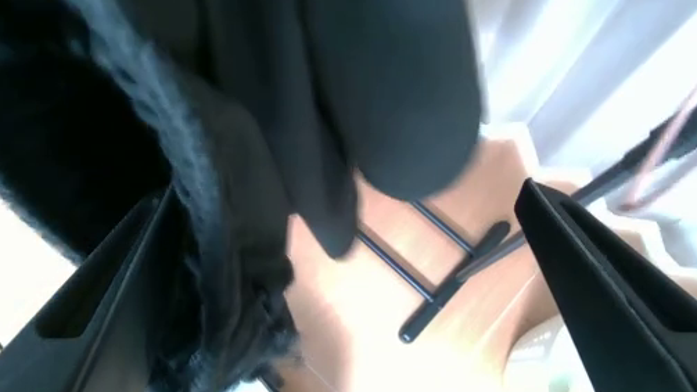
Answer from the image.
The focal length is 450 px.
depth from camera for the spot at pixel (534, 108)
(Unit: inches) Reply in plain English.
Answer: The camera is 45.1 in from the spot at pixel (534, 108).
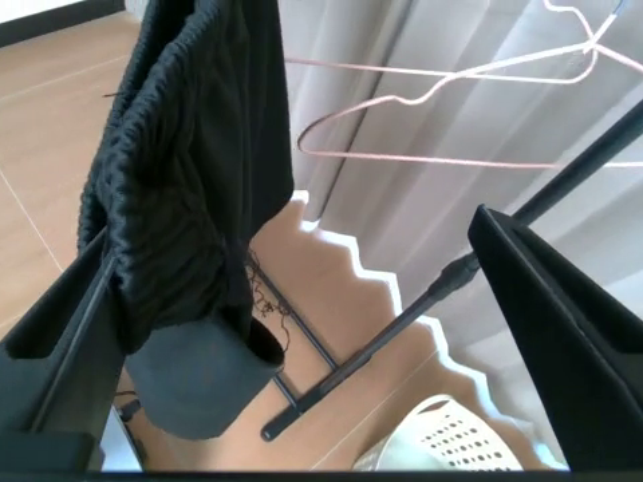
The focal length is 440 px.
depth from camera for the spot at pixel (56, 131)
(Unit: inches) Reply in plain English.
Answer: The camera is 56.7 in from the spot at pixel (56, 131).
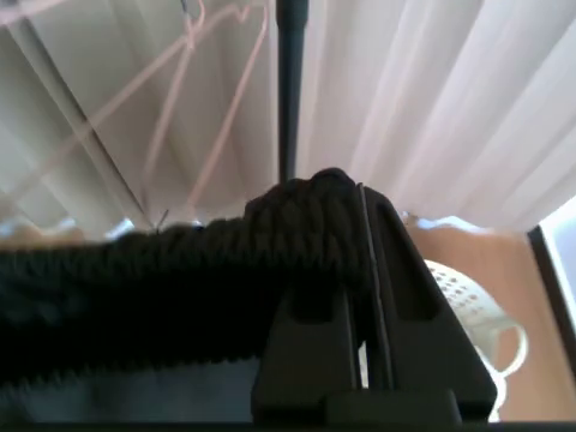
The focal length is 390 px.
depth from camera for the spot at pixel (474, 259)
(Unit: inches) Reply in plain English.
Answer: The camera is 56.5 in from the spot at pixel (474, 259).
